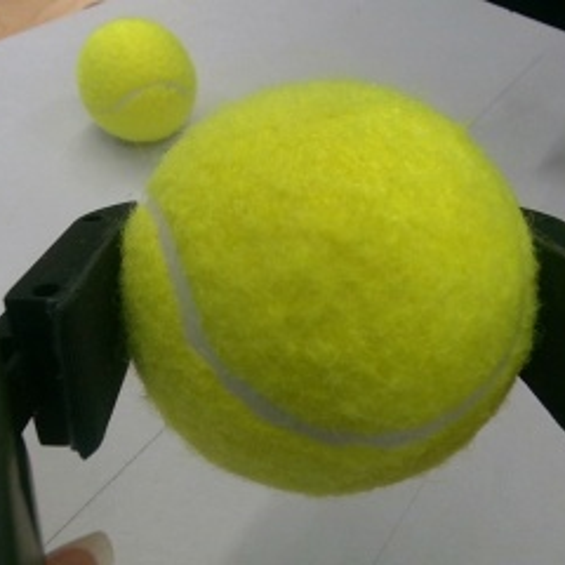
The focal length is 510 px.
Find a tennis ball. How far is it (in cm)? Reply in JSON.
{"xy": [135, 74], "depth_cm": 26.4}
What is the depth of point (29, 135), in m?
0.31
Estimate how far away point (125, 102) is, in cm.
26.9
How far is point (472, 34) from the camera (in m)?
0.43
